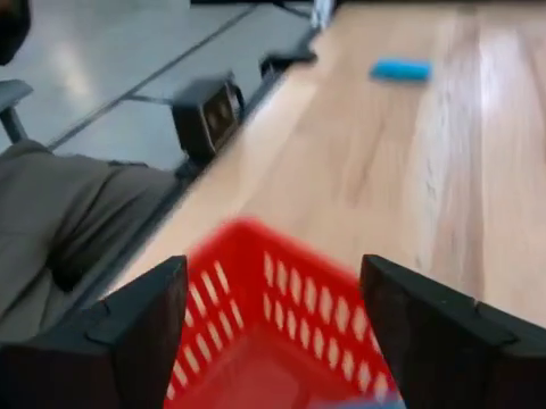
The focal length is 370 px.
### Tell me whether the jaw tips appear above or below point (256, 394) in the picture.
Above.

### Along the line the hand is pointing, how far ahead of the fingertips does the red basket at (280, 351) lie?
About 1.4 inches.

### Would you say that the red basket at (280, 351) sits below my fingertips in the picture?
Yes.

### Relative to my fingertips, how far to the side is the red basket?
Right: 0.3 inches.

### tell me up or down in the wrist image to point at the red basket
Down.

